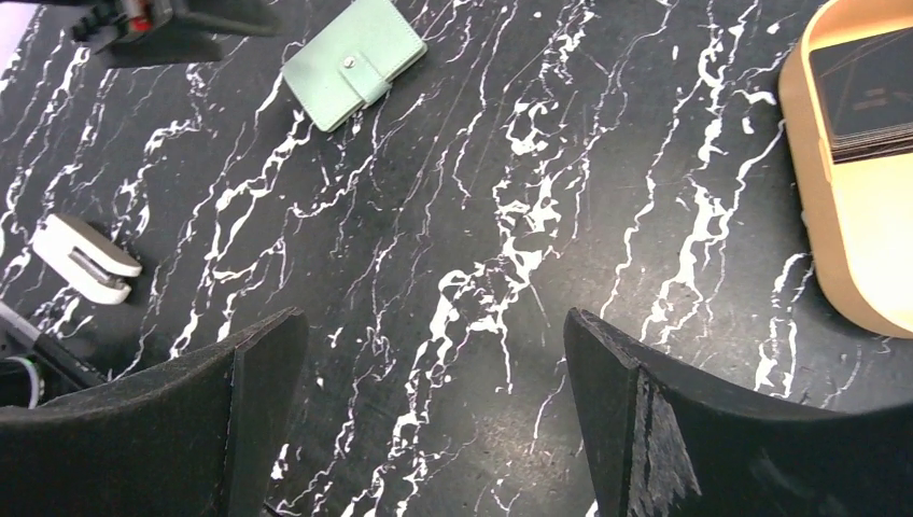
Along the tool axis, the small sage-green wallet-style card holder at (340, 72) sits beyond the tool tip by 26.5 cm.
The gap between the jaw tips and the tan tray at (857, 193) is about 27.2 cm.
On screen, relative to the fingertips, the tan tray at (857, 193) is higher.
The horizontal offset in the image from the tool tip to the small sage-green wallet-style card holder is 8.0 cm left.
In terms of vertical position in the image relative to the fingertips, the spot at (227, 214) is further up.
